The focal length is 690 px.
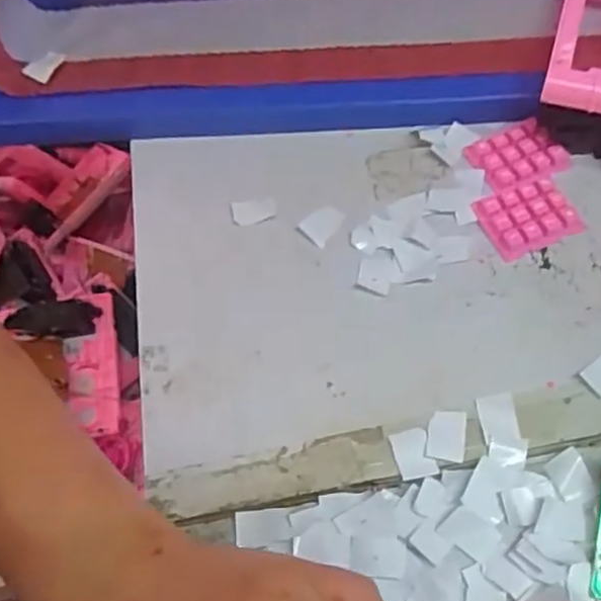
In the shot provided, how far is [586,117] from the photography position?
44.9cm

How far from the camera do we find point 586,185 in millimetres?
455

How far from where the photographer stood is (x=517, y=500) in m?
0.343

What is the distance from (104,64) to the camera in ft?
1.844

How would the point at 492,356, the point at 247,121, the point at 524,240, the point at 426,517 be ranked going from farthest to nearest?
the point at 247,121 → the point at 524,240 → the point at 492,356 → the point at 426,517

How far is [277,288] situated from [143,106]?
182 mm

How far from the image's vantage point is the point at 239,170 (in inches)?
19.92

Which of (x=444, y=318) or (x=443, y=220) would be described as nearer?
(x=444, y=318)

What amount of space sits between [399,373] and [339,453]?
0.197 ft

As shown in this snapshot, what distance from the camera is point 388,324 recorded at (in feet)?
1.368

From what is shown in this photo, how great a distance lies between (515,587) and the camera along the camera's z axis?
0.321 m

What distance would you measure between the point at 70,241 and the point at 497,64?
2.090 ft

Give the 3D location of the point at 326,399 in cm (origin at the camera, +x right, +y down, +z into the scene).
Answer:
(1.6, 5.8, 39.1)

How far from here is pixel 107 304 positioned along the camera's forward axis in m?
0.803

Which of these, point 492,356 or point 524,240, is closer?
point 492,356

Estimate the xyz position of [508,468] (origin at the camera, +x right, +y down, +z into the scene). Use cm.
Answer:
(11.2, 9.0, 34.8)

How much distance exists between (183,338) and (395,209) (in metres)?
0.162

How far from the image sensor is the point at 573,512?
336 millimetres

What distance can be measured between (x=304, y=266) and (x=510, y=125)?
179mm

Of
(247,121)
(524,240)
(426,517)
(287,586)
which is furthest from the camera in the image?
(247,121)

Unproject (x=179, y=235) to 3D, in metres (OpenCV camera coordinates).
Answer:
(-0.078, -0.041, 0.481)

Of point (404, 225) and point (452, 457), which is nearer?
point (452, 457)

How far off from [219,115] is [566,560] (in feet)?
1.244
